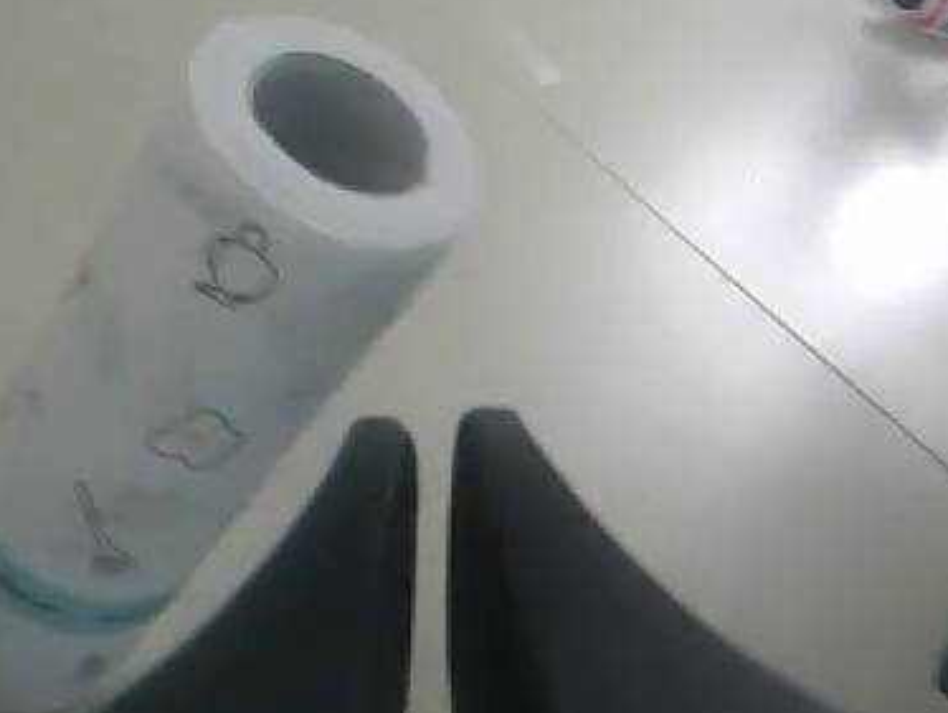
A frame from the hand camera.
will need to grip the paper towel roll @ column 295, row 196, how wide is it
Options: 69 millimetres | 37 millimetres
69 millimetres
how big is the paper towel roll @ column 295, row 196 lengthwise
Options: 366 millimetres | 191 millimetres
191 millimetres
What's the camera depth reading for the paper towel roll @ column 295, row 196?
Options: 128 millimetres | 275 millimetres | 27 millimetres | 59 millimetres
275 millimetres
